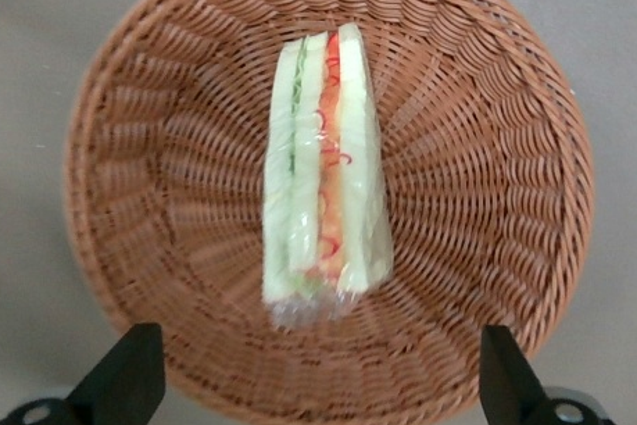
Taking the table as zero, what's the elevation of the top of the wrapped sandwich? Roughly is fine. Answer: 121 mm
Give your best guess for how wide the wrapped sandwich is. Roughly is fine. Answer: 56 mm
